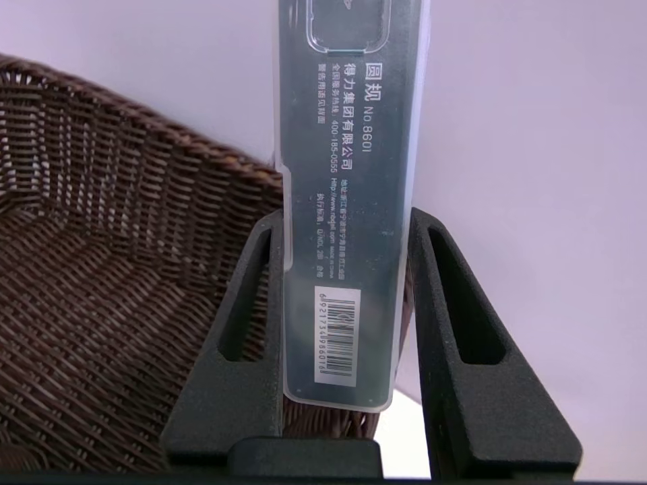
How far does the translucent plastic compass case located at x=345, y=135 lie from the point of view of this shot? Give it in cm. Spell it out.
=> Ten centimetres.
How far does point x=485, y=207 lie from the point of view of this shot? Give it in cm. Spell it out.
=> Twenty-one centimetres.
How far does point x=575, y=120 lie from the point of view of this shot? Give it in cm. Spell it out.
=> Seventeen centimetres.
How far does point x=133, y=209 lie from the point of view of this shot? Give it in cm. Spell it out.
=> Twenty-eight centimetres.
How far does point x=81, y=83 lie from the point of view of this shot? Give it in cm. Spell it out.
=> Twenty-six centimetres.
How far does point x=608, y=271 lie from the point of view of this shot? Give it in cm. Spell it out.
=> Nineteen centimetres.
What's the z-distance of point x=633, y=438 from the camera? Give it in cm. Spell it out.
=> Twenty-three centimetres.
How far does point x=546, y=283 lie from the point of view of this shot? Give it in cm. Spell it out.
=> Twenty-one centimetres.
